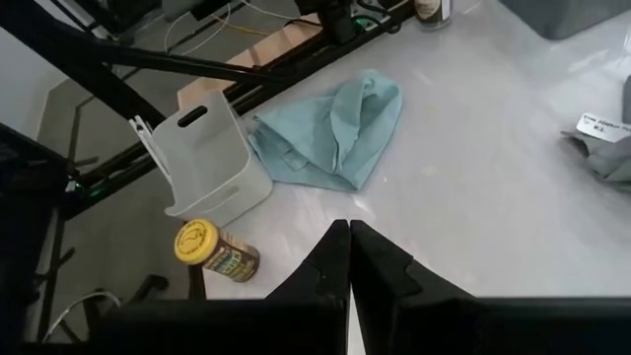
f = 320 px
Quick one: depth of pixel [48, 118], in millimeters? 2833 millimeters
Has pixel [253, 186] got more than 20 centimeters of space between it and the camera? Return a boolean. true
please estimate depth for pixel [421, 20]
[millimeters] 514 millimeters
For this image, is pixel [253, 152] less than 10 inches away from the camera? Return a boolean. false
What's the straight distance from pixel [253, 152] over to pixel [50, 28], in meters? 0.29 meters
